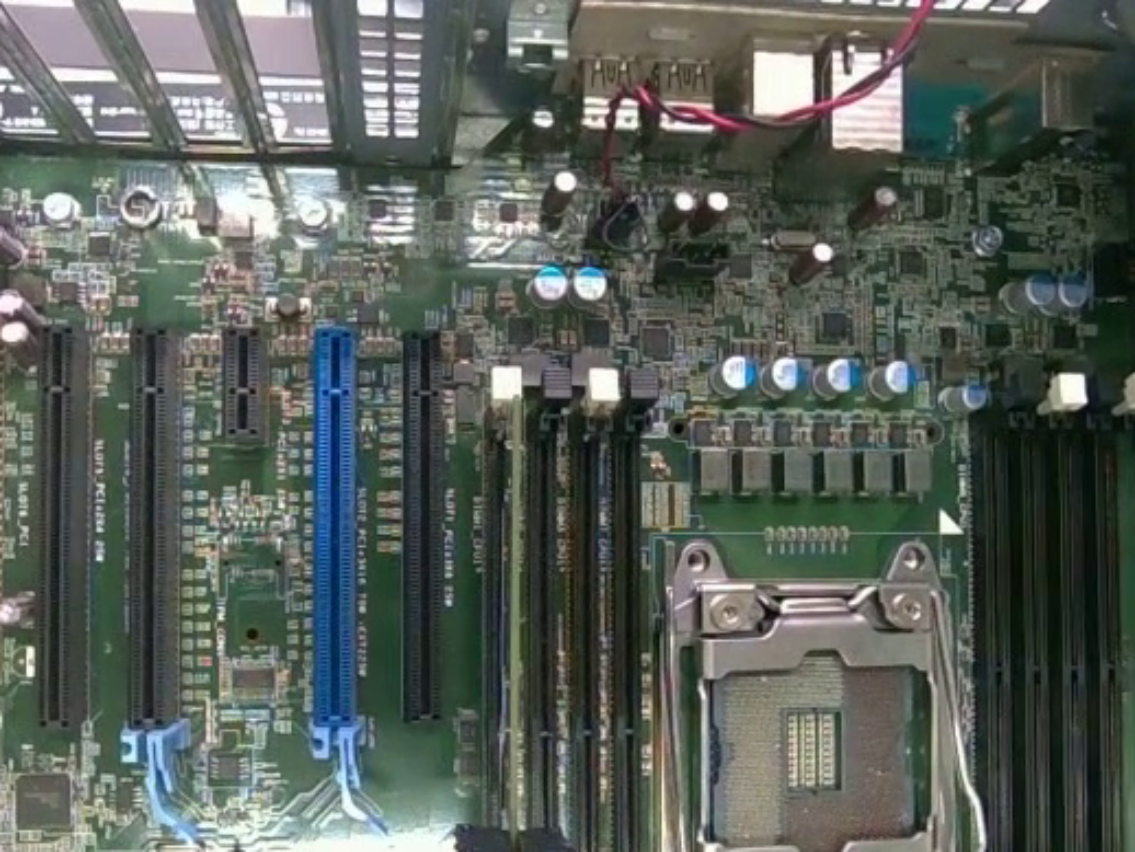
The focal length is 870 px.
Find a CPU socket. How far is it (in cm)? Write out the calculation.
Pixel: (816, 789)
Endpoints: (658, 746), (965, 746)
Apparent size = 965 - 658 = 307 px
Actual size ≈ 8.0 cm
Distance = focal length × actual size / apparent size = 870 × 8.0 / 307 = 22.7 cm
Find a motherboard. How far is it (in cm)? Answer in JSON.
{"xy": [325, 520], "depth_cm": 20.4}
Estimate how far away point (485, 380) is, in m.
0.211
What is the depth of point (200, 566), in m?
0.204
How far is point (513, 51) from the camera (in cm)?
18.9
